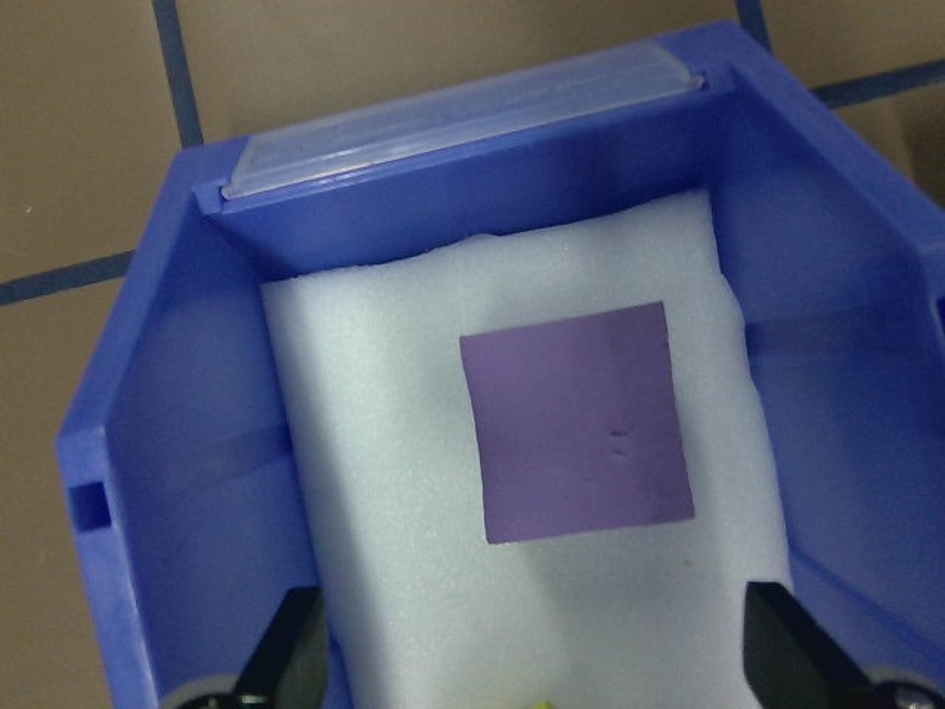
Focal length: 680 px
<question>10 cm wide hole, the purple block pass or not</question>
<answer>yes</answer>
<question>Tell me the distance from the viewpoint to the purple block. I need it in centimetres. Digits only.</question>
<answer>19.1</answer>
